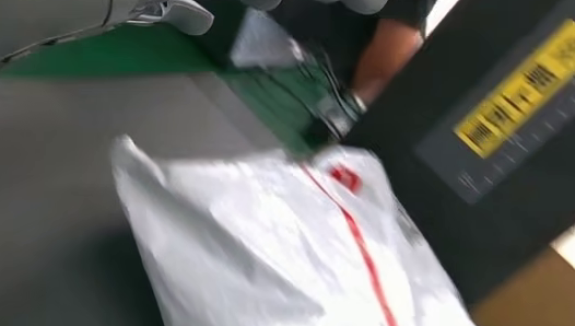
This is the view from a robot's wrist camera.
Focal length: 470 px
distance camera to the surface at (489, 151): 0.298 metres
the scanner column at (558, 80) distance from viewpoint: 0.273 metres
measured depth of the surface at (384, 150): 0.329 metres
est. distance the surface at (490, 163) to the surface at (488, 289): 0.082 metres
